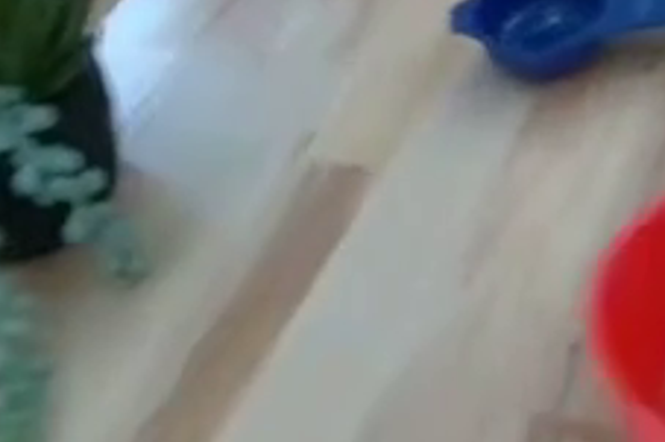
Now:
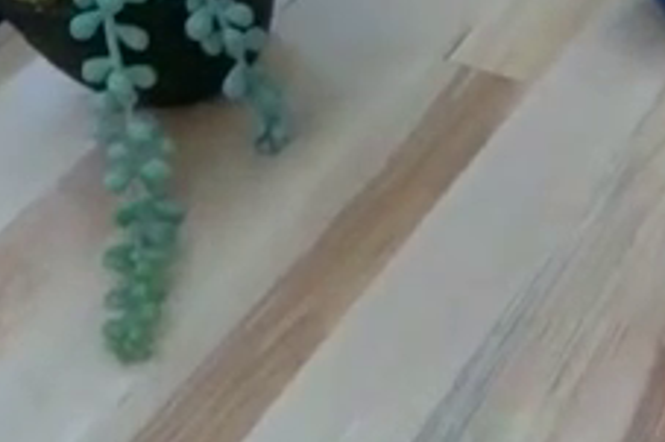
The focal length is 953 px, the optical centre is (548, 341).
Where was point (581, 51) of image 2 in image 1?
[427, 127]
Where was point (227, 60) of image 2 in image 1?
[63, 207]
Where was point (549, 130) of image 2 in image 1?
[401, 214]
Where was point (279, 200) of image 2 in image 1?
[144, 335]
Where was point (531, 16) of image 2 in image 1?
[375, 100]
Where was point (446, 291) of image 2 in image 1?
[313, 399]
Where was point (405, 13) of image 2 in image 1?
[253, 120]
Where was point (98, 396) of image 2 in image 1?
out of view
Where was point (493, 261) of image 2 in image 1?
[357, 360]
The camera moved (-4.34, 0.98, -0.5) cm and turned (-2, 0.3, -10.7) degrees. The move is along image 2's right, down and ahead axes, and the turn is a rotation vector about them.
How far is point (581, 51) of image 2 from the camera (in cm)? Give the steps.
Same point in image 1: (427, 127)
Lens distortion: small
Without the rotation = (427, 127) rotated by (2, -0.3, 10.7) degrees = (466, 72)
Disparity in x = 466 - 581 = -115 px
Pixels from centre = 466 - 548 = -82 px
Depth = (focal length * move right - pixels from centre * move ahead) / disparity = (953 * (-4.34) - (-82) * (-0.5)) / (-115) = (-4136.02 - 41) / (-115) = -4177.02 / (-115) = 36.3 cm
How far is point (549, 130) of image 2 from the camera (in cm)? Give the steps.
Same point in image 1: (401, 214)
Lens distortion: small
Without the rotation = (401, 214) rotated by (2, -0.3, 10.7) degrees = (424, 154)
Disparity in x = 424 - 549 = -125 px
Pixels from centre = 424 - 548 = -124 px
Depth = (focal length * move right - pixels from centre * move ahead) / disparity = (953 * (-4.34) - (-124) * (-0.5)) / (-125) = (-4136.02 - 62) / (-125) = -4198.02 / (-125) = 33.6 cm
